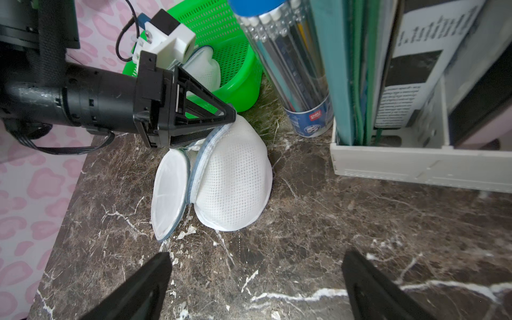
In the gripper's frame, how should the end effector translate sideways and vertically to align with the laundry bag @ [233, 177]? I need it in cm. left by 3.0 centimetres, down by 4.1 centimetres
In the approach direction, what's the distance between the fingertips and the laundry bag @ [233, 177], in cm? 14.6 centimetres
